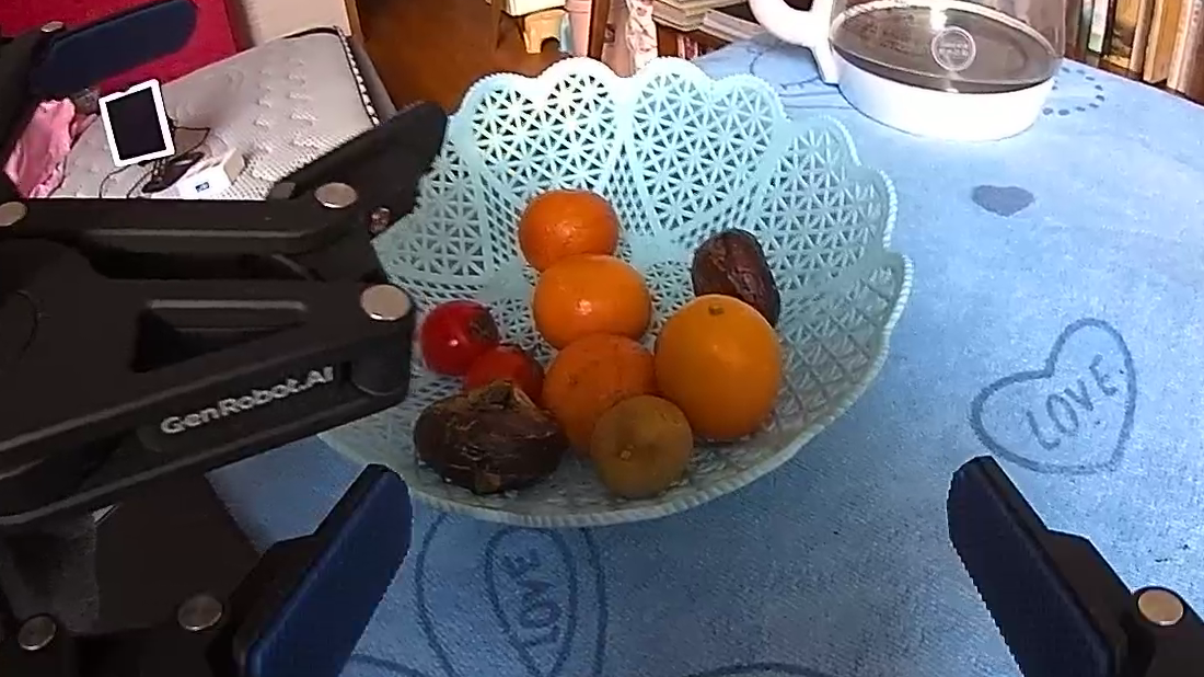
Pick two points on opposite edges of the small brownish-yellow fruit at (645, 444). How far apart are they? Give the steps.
Real span: about 2.8 cm
Endpoints: (594, 470), (687, 424)
Span in pixels = sqrt((687 - 594)^2 + (470 - 424)^2) = 104 px
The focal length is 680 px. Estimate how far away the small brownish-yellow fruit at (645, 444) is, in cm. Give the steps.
Depth = focal length * real span / span in pixels = 680 * 2.8 / 104 = 18.3 cm
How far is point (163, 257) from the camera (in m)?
0.080
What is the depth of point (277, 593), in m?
0.067
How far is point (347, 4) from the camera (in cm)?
315.8
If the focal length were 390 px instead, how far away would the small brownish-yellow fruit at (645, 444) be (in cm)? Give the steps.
Depth = focal length * real span / span in pixels = 390 * 2.8 / 104 = 10.5 cm
